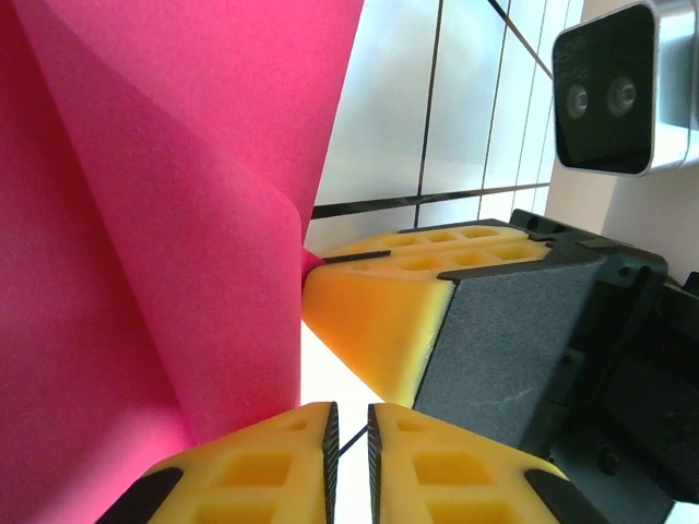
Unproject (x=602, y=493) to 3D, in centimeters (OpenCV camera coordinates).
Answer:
(6.2, 5.6, 10.4)

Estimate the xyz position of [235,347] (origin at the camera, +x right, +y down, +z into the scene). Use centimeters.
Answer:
(-2.4, 1.7, 9.1)

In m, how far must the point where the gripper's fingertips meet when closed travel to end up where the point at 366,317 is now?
0.02

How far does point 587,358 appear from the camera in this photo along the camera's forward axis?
0.11 metres

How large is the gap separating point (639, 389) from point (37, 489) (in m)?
0.13

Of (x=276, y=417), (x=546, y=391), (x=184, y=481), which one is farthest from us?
(x=546, y=391)

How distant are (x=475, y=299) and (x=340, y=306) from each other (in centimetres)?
3.3

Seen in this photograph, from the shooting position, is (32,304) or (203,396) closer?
(32,304)

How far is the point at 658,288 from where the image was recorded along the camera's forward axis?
10.6 cm

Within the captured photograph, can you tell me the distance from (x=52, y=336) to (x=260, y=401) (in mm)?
43

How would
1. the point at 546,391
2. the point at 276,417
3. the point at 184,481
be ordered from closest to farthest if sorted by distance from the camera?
the point at 184,481 → the point at 276,417 → the point at 546,391

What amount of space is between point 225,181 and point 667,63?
0.10 m

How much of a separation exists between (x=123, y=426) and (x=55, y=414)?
0.01 m

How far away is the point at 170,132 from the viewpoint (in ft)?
0.26

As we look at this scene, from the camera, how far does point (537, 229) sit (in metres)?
0.15

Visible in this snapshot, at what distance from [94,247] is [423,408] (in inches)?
3.05

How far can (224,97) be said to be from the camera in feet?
0.30

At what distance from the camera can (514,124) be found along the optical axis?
0.31 m

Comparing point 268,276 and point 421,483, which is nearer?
point 421,483

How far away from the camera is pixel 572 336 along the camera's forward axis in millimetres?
108

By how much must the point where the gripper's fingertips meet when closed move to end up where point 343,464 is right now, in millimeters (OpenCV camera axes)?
(-3, 49, 85)

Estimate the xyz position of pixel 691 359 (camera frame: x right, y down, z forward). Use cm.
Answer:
(8.0, 2.2, 9.9)

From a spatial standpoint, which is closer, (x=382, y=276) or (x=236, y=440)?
(x=236, y=440)

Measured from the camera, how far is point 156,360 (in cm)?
9.0

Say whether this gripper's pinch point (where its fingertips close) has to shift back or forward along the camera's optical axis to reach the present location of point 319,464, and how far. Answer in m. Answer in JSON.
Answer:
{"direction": "back", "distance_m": 0.027}

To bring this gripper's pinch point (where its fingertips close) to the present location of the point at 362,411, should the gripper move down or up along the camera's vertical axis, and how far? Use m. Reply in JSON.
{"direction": "down", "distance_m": 0.029}

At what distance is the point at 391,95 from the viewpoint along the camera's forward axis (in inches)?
6.04
